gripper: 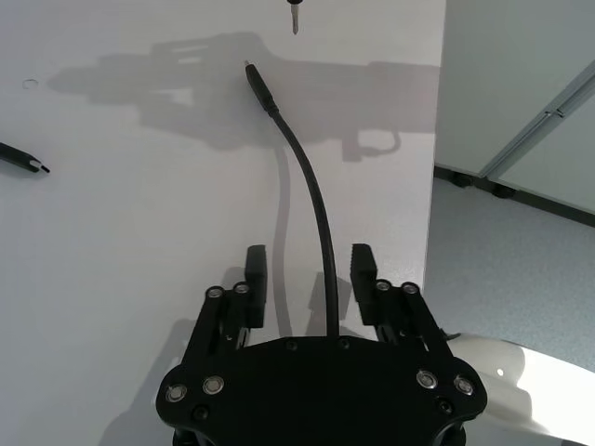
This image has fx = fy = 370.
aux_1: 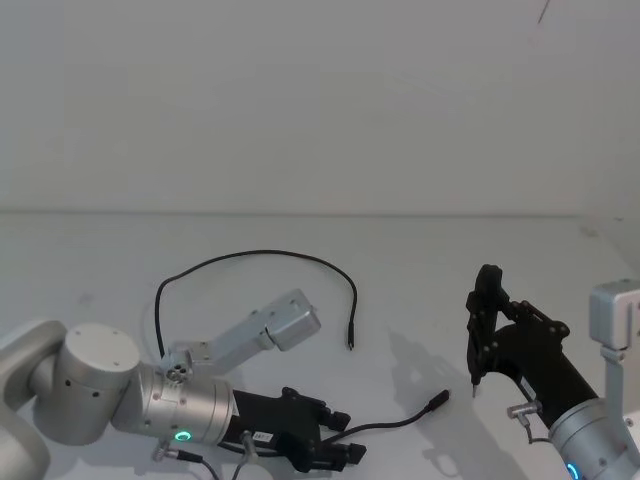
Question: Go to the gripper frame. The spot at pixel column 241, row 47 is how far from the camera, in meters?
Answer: 0.260 metres

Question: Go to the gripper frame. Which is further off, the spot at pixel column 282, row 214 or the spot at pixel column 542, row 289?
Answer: the spot at pixel column 542, row 289

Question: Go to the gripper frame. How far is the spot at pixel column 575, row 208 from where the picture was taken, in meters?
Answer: 1.315 metres

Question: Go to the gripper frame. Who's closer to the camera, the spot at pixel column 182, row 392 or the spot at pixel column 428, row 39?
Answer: the spot at pixel column 182, row 392

